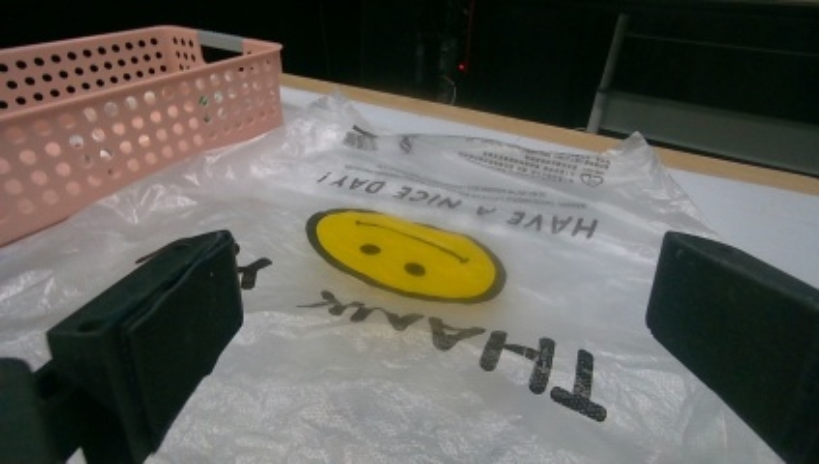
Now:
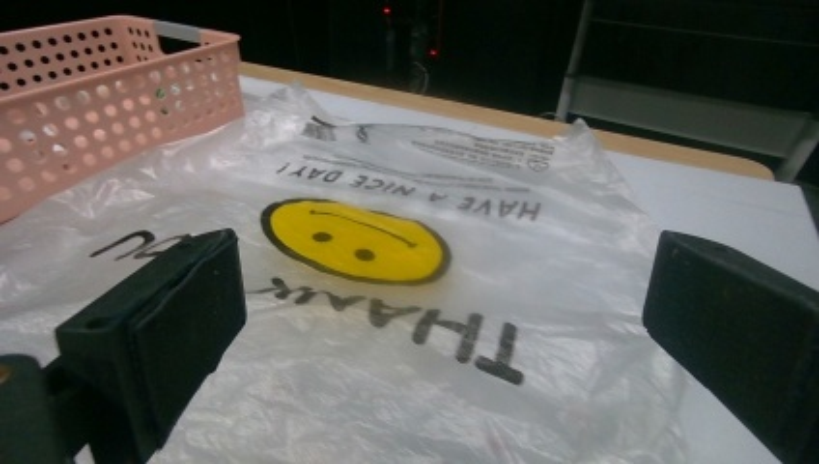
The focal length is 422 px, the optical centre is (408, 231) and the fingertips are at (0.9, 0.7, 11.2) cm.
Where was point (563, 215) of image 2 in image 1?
[623, 232]
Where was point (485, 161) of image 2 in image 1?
[536, 174]
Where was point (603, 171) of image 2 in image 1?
[664, 187]
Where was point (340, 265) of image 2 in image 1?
[391, 280]
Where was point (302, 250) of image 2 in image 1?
[350, 262]
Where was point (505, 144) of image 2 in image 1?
[557, 156]
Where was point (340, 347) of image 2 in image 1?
[401, 370]
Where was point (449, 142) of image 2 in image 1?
[497, 153]
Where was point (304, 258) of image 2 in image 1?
[353, 271]
